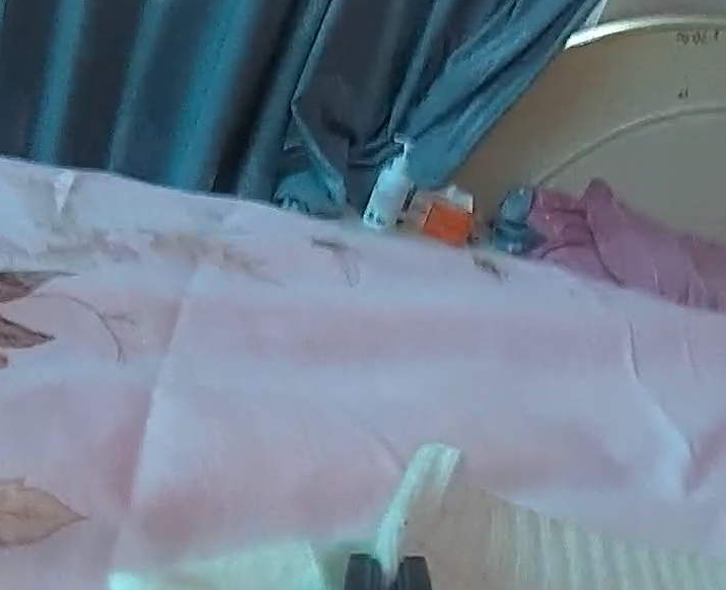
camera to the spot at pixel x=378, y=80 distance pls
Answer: 143 cm
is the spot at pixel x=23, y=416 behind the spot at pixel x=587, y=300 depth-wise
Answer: no
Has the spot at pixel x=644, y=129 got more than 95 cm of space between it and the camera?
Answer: yes
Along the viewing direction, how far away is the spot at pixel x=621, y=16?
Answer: 147 cm
